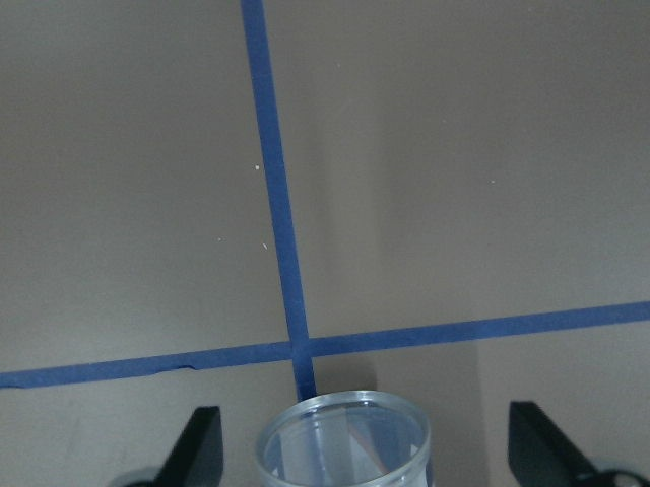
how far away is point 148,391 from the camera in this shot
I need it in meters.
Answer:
Close to 0.244 m.
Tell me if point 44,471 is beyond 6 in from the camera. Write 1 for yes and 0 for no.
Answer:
1
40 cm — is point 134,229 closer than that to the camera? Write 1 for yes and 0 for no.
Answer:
1
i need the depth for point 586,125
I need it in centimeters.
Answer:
The camera is 22.4 cm from point 586,125.
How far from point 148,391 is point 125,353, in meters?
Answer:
Around 0.023 m.
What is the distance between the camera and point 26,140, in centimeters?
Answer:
Around 22.7 cm.
